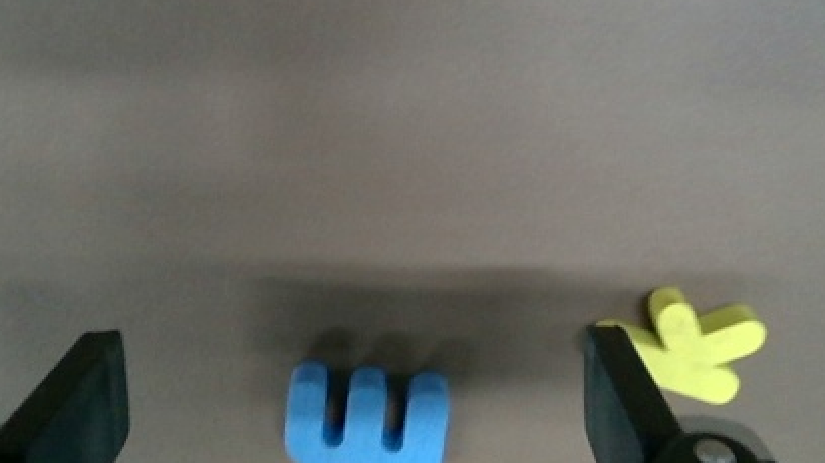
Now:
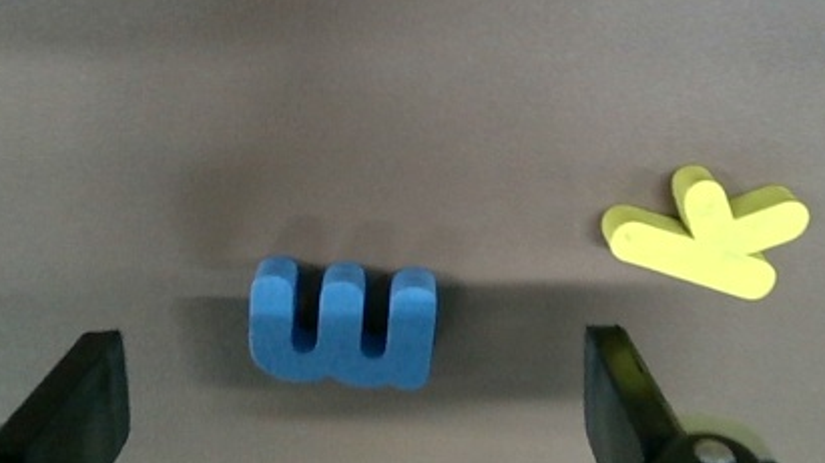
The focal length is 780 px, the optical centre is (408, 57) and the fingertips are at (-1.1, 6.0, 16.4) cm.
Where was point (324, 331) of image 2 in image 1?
[350, 429]
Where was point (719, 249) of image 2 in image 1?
[689, 360]
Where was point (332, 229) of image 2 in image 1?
[356, 338]
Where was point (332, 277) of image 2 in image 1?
[358, 382]
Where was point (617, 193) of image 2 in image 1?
[602, 309]
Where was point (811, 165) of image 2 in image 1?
[768, 287]
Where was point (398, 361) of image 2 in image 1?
[414, 454]
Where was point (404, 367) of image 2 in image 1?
[419, 459]
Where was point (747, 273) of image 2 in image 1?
[714, 381]
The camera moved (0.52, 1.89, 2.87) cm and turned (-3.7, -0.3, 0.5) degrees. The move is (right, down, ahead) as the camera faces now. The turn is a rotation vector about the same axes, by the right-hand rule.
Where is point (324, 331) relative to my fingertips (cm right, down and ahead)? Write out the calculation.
In image 1: (350, 429)
Lens distortion: small
With the camera's turn undone = (350, 429) rotated by (3.7, 0.3, -0.5) degrees = (359, 369)
Shift in y = 369 - 331 = 38 px
Pixels from centre = 369 - 57 = 312 px
Depth = (focal length × move down - pixels from centre × move ahead) / shift = (780 × 1.89 - 312 × 2.87) / 38 = (1474.2 - 895.44) / 38 = 578.76 / 38 = 15.2 cm
Right of the camera = (x - centre x) × depth / focal length = (324 - 408) × 15.2 / 780 = -1.6 cm
Down from the camera = (y - centre y) × depth / focal length = (331 - 57) × 15.2 / 780 = 5.3 cm
From the fingertips = (right, down, depth) - fingertips = (-1.6, 5.3, 15.2) - (-1.1, 6.0, 16.4) = (-0.5, -0.7, -1.2) cm
If I closed now, would that point be between the fingertips? yes
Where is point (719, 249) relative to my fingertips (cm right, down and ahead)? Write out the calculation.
In image 1: (689, 360)
Lens distortion: small
With the camera's turn undone = (689, 360) rotated by (3.7, 0.3, -0.5) degrees = (690, 301)
Shift in y = 301 - 249 = 52 px
Pixels from centre = 301 - 57 = 244 px
Depth = (focal length × move down - pixels from centre × move ahead) / shift = (780 × 1.89 - 244 × 2.87) / 52 = (1474.2 - 700.28) / 52 = 773.92 / 52 = 14.9 cm
Right of the camera = (x - centre x) × depth / focal length = (719 - 408) × 14.9 / 780 = 5.9 cm
Down from the camera = (y - centre y) × depth / focal length = (249 - 57) × 14.9 / 780 = 3.7 cm
From the fingertips = (right, down, depth) - fingertips = (5.9, 3.7, 14.9) - (-1.1, 6.0, 16.4) = (7.0, -2.3, -1.5) cm
If I closed now, would that point be between the fingertips? no
